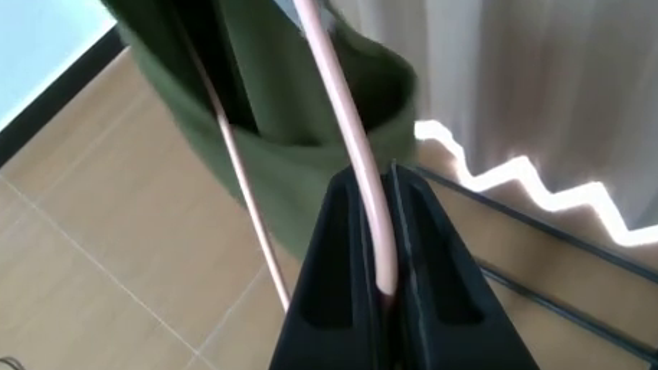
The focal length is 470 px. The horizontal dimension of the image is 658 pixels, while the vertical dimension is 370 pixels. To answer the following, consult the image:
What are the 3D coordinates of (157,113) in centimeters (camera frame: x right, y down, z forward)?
(-58.7, -24.7, 164.9)

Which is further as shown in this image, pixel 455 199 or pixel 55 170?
pixel 55 170

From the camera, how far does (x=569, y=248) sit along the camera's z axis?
3.425 feet

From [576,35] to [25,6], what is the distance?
1.673 metres

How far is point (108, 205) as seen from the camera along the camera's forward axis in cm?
149.9

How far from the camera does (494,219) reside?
44.42 inches

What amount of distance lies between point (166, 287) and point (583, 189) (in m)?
1.086

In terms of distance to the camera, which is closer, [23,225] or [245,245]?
[245,245]

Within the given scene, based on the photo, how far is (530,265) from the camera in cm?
104.8

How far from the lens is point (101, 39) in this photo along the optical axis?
1787 mm

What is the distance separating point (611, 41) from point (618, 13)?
0.053 meters

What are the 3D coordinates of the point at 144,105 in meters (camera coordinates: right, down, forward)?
(-0.645, -0.278, 1.686)

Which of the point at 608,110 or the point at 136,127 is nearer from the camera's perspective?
the point at 608,110

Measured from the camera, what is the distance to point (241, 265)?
4.132ft

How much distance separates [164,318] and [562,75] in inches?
42.73

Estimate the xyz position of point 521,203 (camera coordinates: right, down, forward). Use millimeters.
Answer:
(471, 46, 1125)

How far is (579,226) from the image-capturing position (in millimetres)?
1059

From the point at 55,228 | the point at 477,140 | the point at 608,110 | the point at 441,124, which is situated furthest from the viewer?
the point at 55,228

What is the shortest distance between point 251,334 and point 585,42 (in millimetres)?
937

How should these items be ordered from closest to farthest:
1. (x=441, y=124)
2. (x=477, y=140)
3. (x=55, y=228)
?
(x=477, y=140) < (x=441, y=124) < (x=55, y=228)

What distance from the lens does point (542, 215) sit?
43.21 inches

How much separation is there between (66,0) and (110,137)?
0.501 m

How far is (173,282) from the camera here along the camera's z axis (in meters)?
1.288
